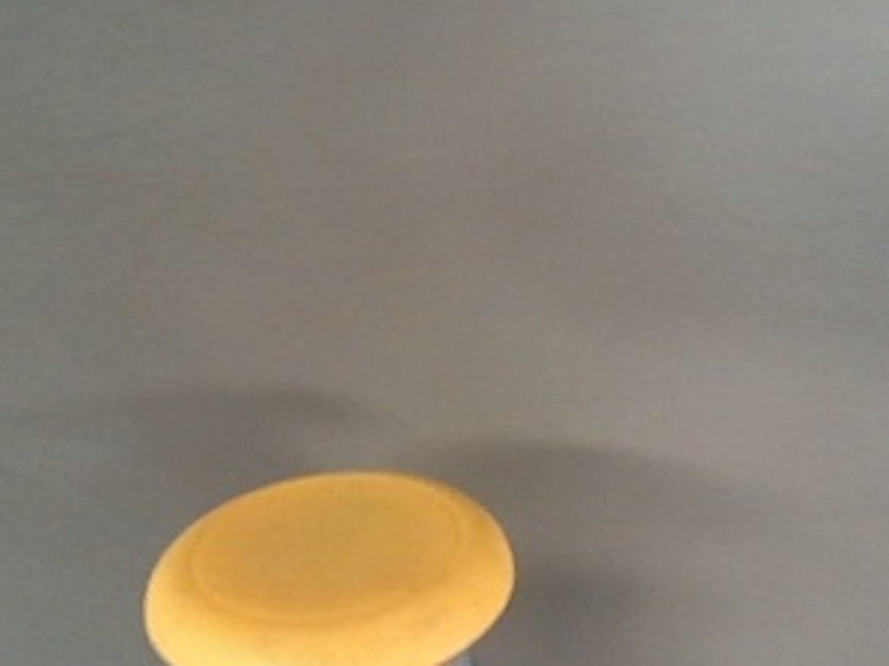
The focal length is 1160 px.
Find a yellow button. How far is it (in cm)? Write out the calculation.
Position in the image: (331, 587)
Opposite edges: (148, 600), (513, 576)
Size in the image = √((513 - 148)² + (600 - 576)²) = 366 px
True size ≈ 3.7 cm
Distance from the camera = focal length × true size / size in the image = 1160 × 3.7 / 366 = 11.7 cm
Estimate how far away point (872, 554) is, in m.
0.167
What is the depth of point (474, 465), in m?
0.165
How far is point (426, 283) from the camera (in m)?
0.153
